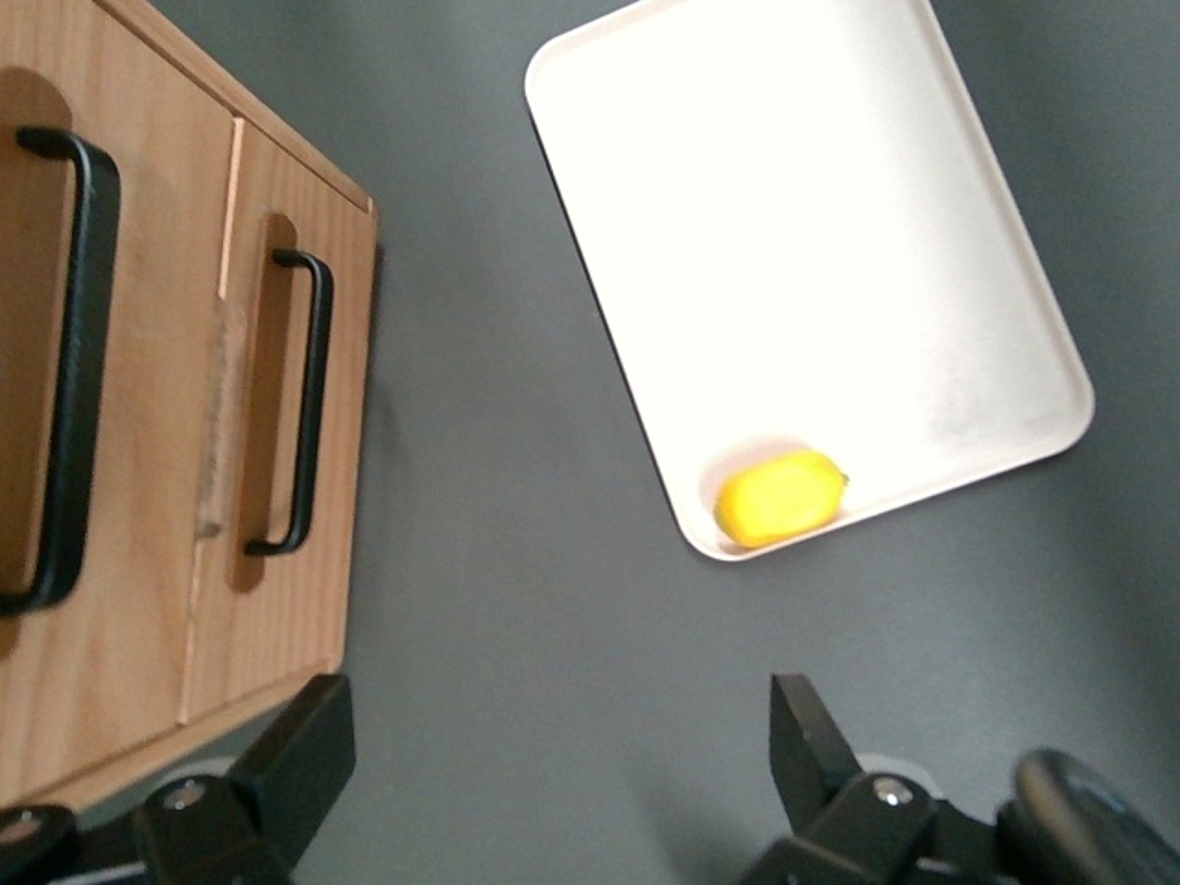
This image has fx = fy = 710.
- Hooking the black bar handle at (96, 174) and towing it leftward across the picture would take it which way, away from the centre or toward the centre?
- away from the centre
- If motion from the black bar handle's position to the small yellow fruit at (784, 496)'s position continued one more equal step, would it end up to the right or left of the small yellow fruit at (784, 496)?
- right
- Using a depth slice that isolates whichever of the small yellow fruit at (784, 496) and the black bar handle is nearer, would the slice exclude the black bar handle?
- no
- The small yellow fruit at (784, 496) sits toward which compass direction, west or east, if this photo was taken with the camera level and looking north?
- east
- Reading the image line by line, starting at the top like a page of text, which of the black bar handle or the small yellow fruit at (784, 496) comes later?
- the small yellow fruit
